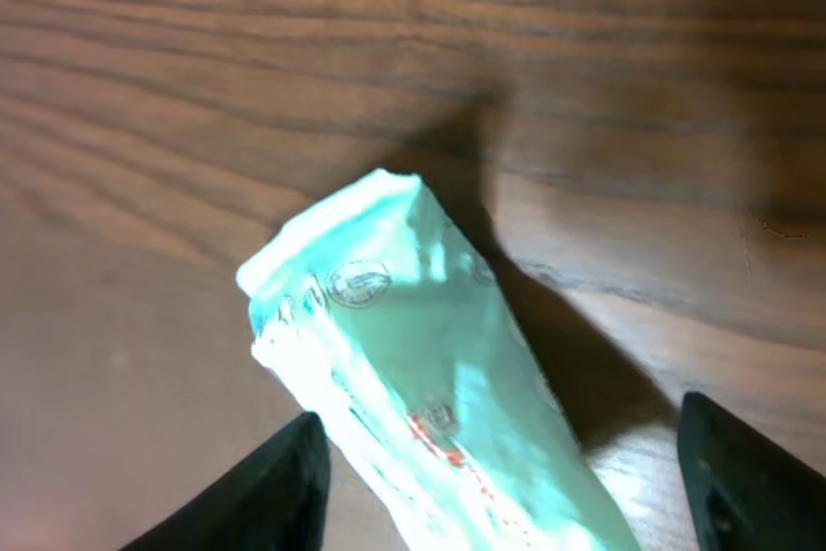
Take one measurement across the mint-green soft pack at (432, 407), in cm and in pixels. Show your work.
Real size ≈ 5.1 cm
Edge pixels: (356, 468), (521, 339)
Size in the image = √((521 − 356)² + (468 − 339)²) = 209 px
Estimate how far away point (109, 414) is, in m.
0.238
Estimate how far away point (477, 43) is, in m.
0.136
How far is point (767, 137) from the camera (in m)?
0.117
